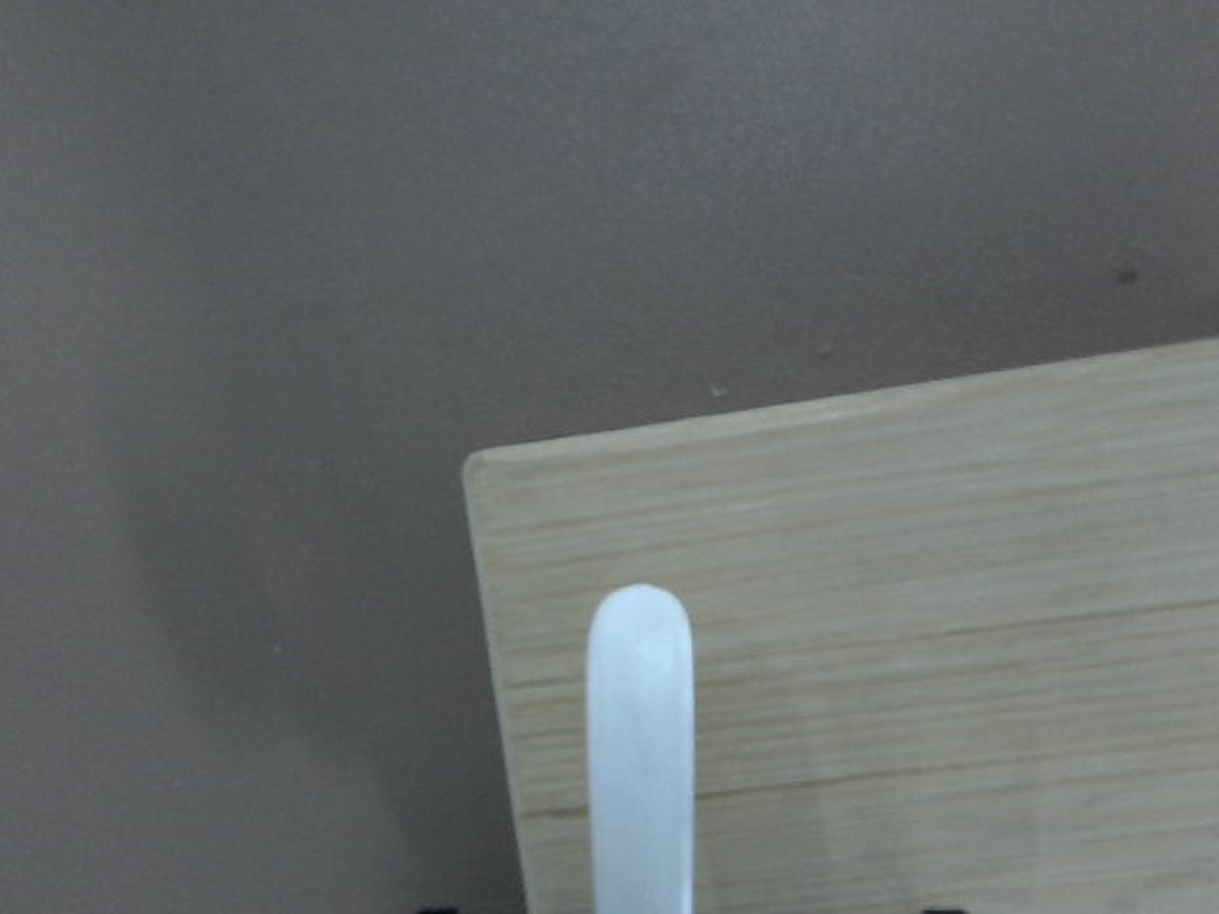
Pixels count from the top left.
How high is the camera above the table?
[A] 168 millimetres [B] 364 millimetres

A

